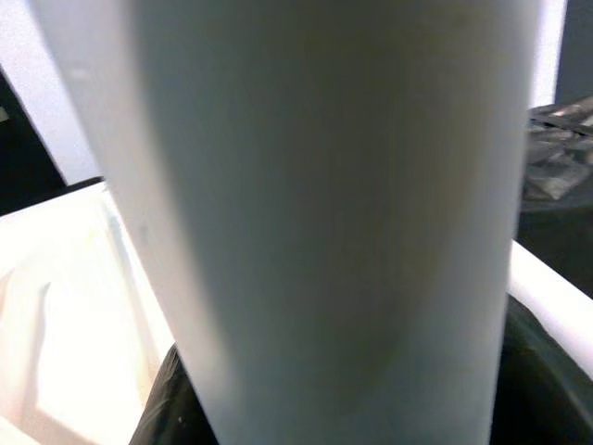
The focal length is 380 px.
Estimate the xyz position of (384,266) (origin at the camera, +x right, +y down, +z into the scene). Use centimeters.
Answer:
(1.2, 0.6, 5.0)

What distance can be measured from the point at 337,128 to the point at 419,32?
0.048 ft

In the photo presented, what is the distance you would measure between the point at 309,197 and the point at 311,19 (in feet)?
0.066

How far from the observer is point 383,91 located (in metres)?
0.044

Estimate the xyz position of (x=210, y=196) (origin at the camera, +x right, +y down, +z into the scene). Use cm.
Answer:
(-1.1, -0.3, 4.9)

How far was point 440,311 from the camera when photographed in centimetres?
5.6

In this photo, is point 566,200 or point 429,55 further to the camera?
point 566,200

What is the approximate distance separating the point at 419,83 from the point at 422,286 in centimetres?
2.7

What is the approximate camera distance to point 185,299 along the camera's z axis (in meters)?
0.059

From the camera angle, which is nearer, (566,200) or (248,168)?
(248,168)

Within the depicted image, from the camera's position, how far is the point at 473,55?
2.00 inches

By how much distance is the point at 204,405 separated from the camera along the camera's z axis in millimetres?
65

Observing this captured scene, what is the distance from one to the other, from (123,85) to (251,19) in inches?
0.87

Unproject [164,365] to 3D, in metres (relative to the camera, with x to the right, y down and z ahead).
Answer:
(-0.025, 0.028, 0.070)

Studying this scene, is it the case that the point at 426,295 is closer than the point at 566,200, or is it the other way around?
the point at 426,295

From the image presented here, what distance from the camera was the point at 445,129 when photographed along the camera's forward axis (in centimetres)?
4.9

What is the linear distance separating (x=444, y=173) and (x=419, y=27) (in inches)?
0.73

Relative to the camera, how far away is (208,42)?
4.3cm

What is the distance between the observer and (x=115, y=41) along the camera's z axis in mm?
50

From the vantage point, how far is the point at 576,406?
5.4 cm
